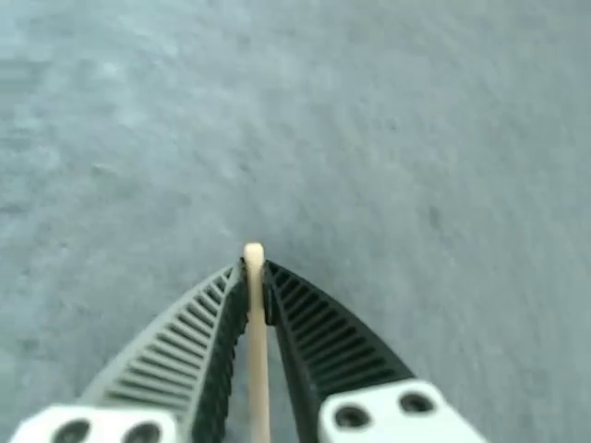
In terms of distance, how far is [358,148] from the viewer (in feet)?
0.54

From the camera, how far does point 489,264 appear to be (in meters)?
0.20

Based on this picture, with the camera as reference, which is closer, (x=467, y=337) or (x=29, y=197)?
(x=29, y=197)

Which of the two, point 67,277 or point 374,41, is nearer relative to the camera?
point 67,277

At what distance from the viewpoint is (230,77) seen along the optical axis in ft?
0.47

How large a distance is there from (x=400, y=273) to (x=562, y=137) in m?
0.14

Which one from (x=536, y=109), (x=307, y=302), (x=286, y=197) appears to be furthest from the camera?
(x=536, y=109)

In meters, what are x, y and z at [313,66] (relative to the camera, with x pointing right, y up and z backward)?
(0.010, 0.056, -0.157)

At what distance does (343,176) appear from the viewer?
16.0 cm

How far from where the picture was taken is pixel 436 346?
0.618ft

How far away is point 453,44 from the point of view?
19.0 cm

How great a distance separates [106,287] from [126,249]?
12mm

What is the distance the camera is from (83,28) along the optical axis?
122 mm

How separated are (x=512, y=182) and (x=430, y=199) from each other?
59 millimetres

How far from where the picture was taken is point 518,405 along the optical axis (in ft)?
0.74

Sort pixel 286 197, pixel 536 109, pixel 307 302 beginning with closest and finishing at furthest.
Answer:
pixel 307 302
pixel 286 197
pixel 536 109

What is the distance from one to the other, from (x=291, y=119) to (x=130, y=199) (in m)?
0.06

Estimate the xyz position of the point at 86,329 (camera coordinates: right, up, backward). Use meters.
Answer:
(-0.057, -0.032, -0.121)

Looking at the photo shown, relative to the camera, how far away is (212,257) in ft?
0.45

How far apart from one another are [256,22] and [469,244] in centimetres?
13.2

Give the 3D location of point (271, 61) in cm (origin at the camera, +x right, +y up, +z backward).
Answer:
(-0.6, 5.6, -14.9)

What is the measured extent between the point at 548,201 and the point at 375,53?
0.13 meters

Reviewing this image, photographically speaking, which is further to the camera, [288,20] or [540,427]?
[540,427]
